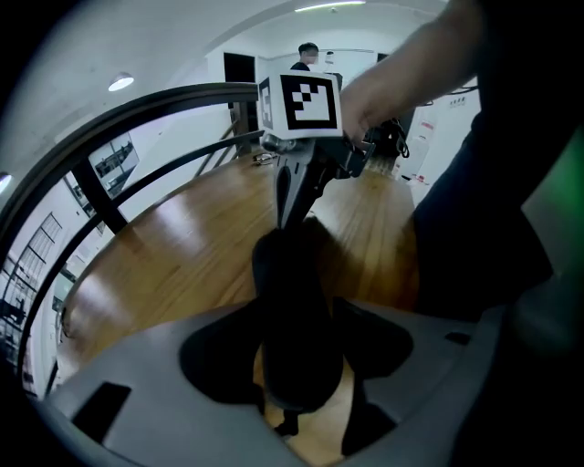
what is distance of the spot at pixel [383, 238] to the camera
20.5 centimeters
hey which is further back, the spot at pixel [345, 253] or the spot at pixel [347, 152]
the spot at pixel [345, 253]
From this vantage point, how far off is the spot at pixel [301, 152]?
13.2 centimeters
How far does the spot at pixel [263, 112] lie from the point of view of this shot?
12.2 centimeters
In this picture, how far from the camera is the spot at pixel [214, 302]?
13.8 centimeters
